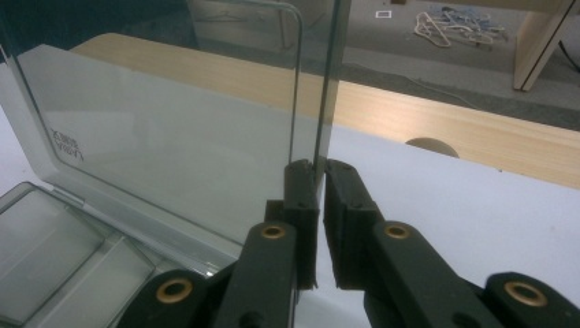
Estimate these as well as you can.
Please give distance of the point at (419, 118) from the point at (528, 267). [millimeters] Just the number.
164
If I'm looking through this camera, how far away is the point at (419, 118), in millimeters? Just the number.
296
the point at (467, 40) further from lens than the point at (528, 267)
yes
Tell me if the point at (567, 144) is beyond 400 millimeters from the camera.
no
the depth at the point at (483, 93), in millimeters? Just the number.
1320
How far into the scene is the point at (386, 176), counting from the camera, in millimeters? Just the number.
224
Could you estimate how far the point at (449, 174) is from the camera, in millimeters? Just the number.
220
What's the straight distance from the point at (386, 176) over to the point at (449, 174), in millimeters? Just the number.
46
